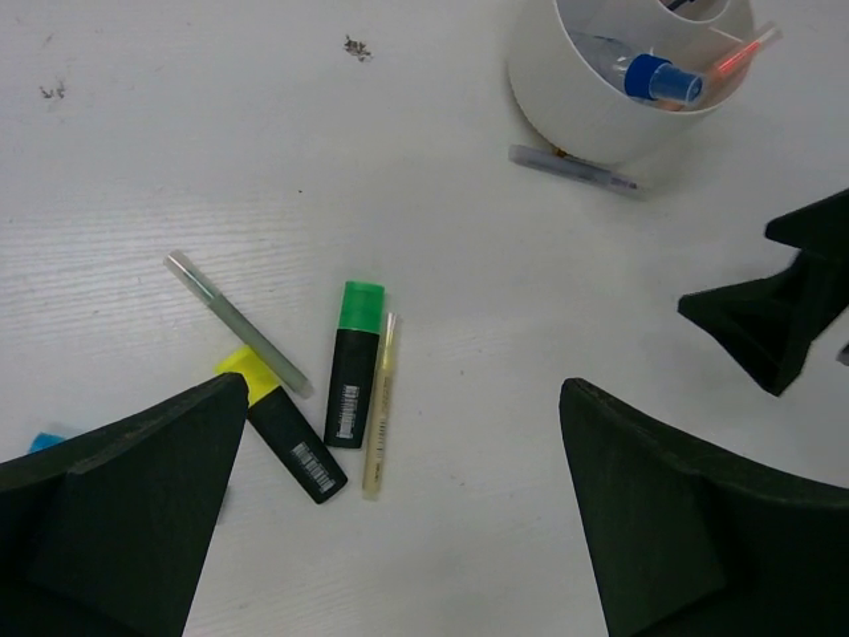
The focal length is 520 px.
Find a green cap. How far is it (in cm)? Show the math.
Position in the image: (361, 315)
Edges: (359, 330), (366, 282)
Apparent span = √((366 - 359)² + (330 - 282)²) = 49 px
Physical span ≈ 3.1 cm
Distance = focal length · physical span / apparent span = 520 · 3.1 / 49 = 32.9 cm
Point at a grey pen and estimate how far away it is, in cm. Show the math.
Position in the image: (178, 262)
Edges: (169, 254), (309, 394)
Apparent span = √((309 - 169)² + (394 - 254)²) = 198 px
Physical span ≈ 12.3 cm
Distance = focal length · physical span / apparent span = 520 · 12.3 / 198 = 32.3 cm
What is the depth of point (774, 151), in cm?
44.7
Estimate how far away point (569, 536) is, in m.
0.351
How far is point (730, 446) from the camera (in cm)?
39.1
